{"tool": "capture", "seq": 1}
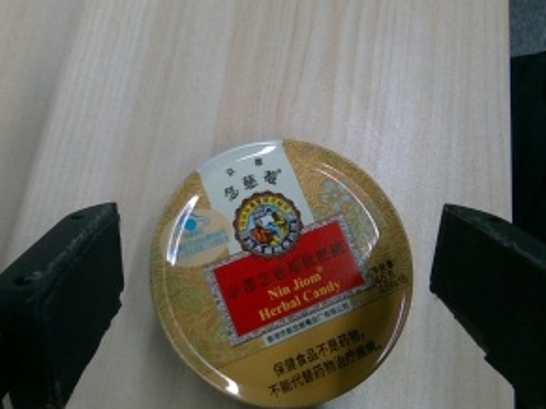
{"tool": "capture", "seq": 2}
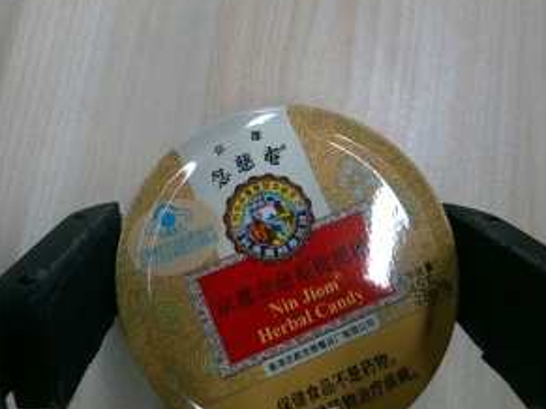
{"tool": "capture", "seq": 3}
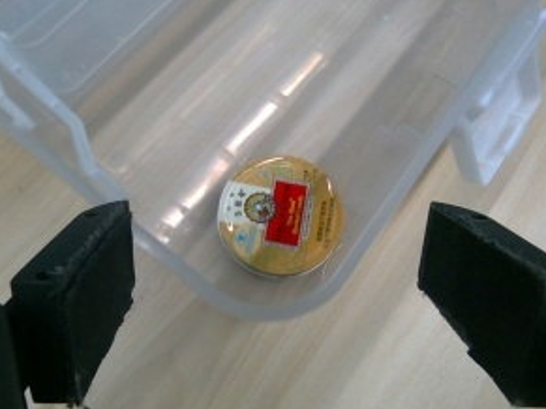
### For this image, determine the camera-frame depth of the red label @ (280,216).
22.9 cm.

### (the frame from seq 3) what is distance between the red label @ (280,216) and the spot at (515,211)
15.1 cm.

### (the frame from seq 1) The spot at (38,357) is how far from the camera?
6.2 cm.

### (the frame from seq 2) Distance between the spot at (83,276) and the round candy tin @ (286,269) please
3.6 cm.

